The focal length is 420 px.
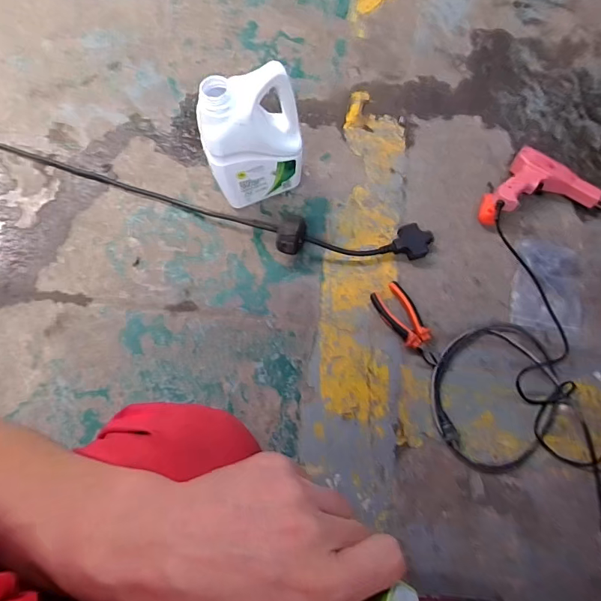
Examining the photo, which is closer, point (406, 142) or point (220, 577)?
point (220, 577)

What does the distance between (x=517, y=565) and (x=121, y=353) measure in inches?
27.32

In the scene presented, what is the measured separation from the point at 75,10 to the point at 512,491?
1.330 m

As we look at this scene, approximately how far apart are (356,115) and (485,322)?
0.496 meters

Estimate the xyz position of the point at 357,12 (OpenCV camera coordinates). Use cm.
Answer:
(13.1, -66.5, 96.8)

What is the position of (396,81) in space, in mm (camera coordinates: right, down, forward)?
(209, -480, 918)

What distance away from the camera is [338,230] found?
79.8 cm

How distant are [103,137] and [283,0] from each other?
53.8cm

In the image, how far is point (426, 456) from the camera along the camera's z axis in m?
0.659

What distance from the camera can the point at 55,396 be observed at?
2.318ft

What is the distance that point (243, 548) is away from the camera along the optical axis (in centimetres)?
20.6

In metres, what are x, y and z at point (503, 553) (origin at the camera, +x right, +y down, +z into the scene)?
(0.298, 0.369, 0.620)

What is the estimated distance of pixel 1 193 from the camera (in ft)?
2.707

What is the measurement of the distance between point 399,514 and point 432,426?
14.0cm

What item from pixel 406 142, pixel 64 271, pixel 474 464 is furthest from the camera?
pixel 406 142

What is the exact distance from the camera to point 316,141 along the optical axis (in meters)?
0.862

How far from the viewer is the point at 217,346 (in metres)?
0.727

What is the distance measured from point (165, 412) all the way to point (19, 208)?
2.319 ft

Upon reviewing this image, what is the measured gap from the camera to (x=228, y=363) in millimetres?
718

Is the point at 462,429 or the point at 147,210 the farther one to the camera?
the point at 147,210

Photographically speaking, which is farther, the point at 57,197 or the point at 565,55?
the point at 565,55

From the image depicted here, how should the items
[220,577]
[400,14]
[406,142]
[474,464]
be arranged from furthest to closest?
[400,14]
[406,142]
[474,464]
[220,577]

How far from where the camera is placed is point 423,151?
2.781 ft
